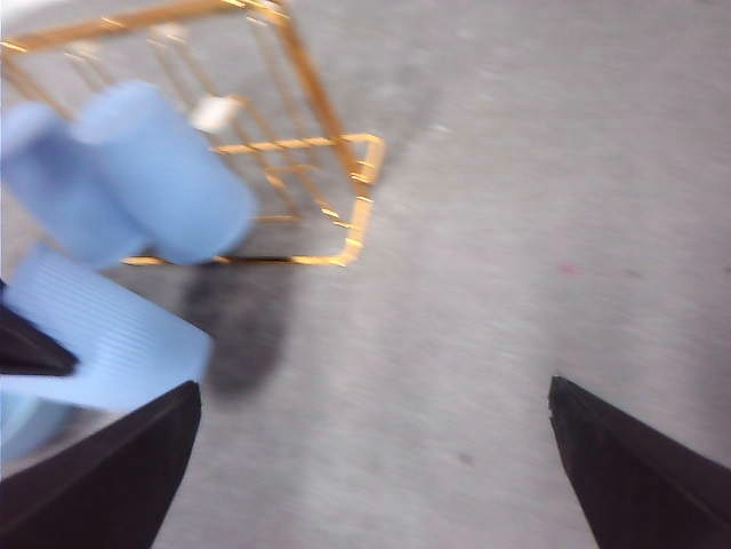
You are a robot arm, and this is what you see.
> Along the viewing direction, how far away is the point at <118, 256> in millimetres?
396 mm
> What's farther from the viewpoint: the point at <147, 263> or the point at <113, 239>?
the point at <147, 263>
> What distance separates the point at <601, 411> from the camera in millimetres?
102 mm
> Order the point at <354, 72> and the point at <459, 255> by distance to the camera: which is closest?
the point at <459, 255>
